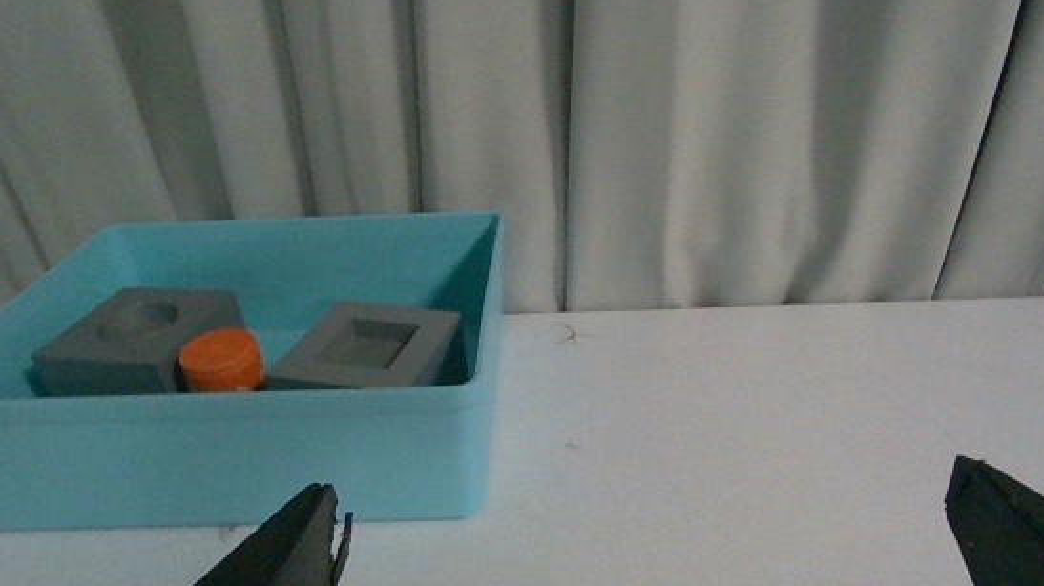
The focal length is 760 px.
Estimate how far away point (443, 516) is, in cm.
45.2
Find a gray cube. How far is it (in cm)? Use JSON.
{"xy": [365, 344], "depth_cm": 48.7}
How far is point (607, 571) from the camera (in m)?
0.420
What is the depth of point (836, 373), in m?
0.572
